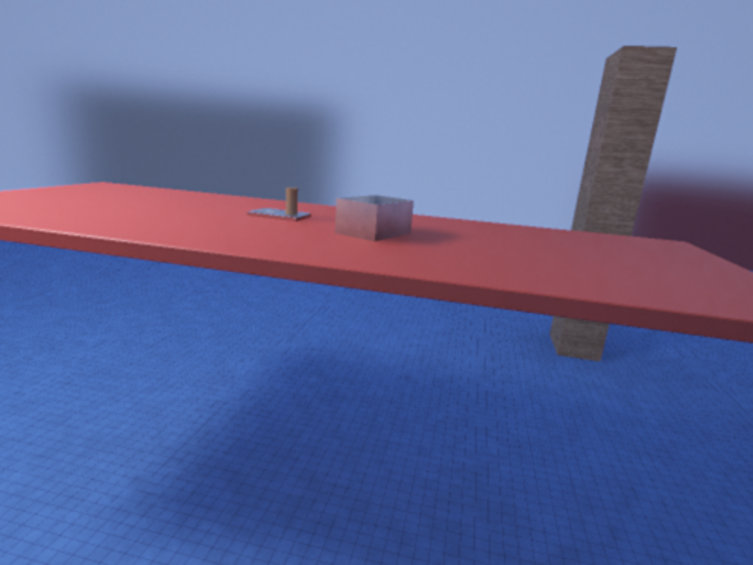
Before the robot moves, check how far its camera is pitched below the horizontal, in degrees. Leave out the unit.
17
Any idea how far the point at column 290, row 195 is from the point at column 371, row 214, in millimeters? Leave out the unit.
261
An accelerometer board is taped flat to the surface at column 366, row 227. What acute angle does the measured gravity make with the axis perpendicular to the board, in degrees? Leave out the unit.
90
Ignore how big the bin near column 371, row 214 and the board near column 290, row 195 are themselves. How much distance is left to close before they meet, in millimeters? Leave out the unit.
137
